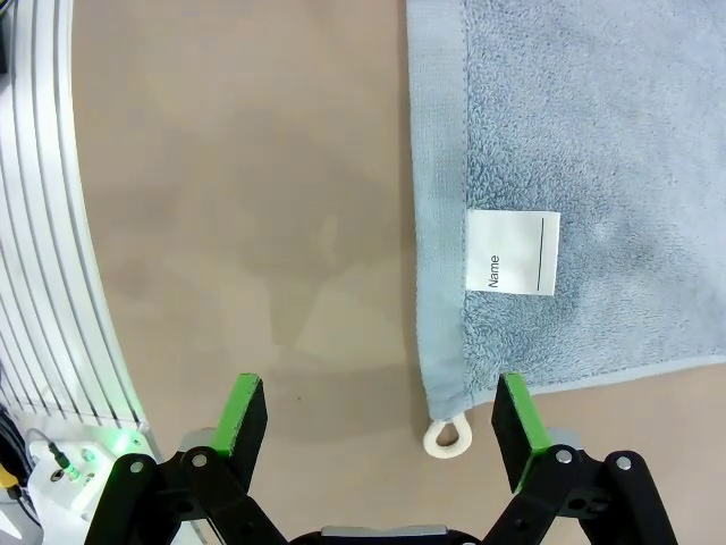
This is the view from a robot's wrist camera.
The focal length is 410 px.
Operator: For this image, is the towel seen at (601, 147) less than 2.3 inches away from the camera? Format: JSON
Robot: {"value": false}
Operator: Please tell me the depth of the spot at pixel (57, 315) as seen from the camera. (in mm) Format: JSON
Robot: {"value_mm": 325}
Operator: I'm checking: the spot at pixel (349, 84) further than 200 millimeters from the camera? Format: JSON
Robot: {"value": false}
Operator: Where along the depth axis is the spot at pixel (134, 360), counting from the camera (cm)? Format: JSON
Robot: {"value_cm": 17.0}
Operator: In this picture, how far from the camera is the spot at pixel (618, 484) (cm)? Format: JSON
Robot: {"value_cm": 7.7}
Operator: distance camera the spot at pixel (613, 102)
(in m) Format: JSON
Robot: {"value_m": 0.122}
